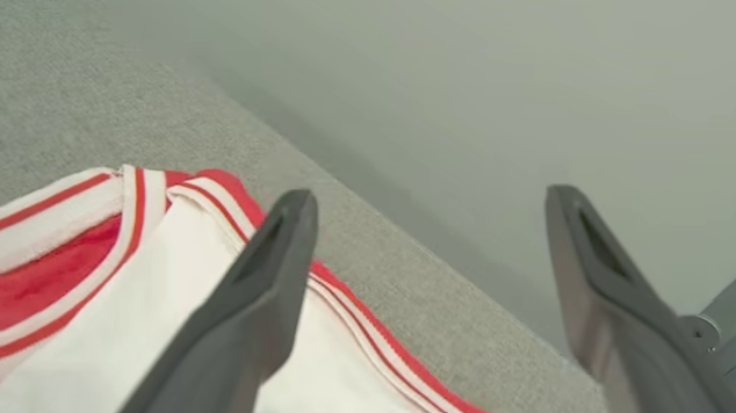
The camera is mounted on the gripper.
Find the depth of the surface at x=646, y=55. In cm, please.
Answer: 40.2 cm.
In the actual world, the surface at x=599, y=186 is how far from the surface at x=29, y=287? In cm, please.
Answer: 40.9 cm.
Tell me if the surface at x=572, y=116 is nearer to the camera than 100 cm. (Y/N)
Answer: Y.
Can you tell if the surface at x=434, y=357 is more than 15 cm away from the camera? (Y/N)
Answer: Y.
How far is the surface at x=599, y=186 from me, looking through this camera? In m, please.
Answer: 0.471 m.
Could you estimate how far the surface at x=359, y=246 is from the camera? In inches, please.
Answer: 11.9 in.
